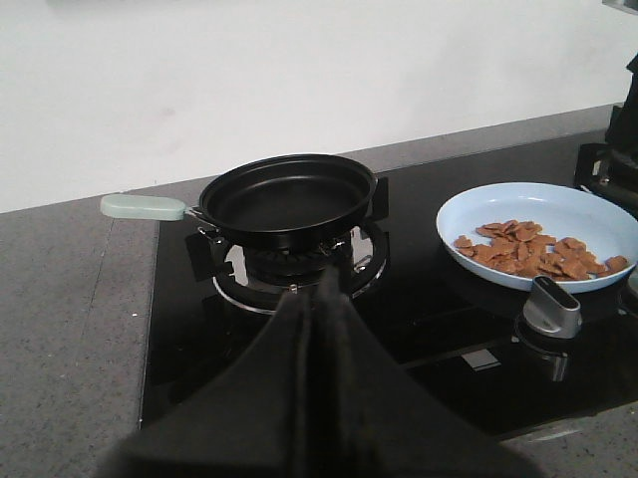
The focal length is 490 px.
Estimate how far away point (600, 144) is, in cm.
60.2
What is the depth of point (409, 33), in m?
0.696
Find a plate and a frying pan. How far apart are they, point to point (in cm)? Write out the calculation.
Plate: at (565, 211), depth ≈ 52.2 cm
Frying pan: at (295, 201), depth ≈ 49.8 cm
Offset across the image ≈ 28.5 cm
Depth offset = 52.2 - 49.8 = 2.4 cm
Straight-line distance = √(offset across the image² + depth offset²) = √(28.5² + 2.4²) = 28.6 cm
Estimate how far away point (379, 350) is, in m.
0.089
